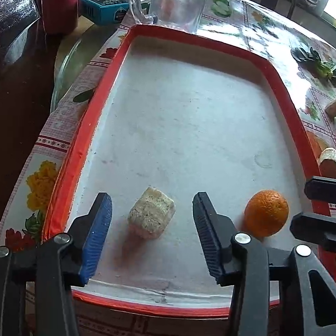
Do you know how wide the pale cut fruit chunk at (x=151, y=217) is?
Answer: 2.3 cm.
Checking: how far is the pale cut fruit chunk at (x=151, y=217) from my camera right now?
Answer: 11.7 cm.
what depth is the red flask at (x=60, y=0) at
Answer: 29.2 cm.
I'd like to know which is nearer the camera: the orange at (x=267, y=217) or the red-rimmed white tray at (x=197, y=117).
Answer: The orange.
